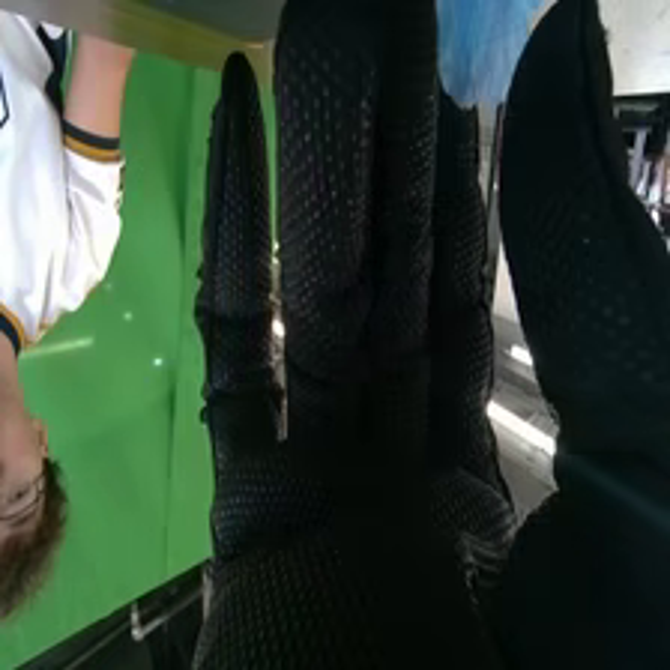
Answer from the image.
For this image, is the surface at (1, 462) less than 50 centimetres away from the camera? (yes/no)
No

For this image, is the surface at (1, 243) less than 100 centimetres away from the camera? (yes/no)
Yes

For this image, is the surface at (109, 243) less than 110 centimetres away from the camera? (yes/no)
Yes

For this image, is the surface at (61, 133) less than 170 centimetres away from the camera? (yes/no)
Yes

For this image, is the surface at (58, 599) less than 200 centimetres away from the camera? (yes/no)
Yes

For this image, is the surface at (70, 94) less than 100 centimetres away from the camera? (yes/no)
Yes

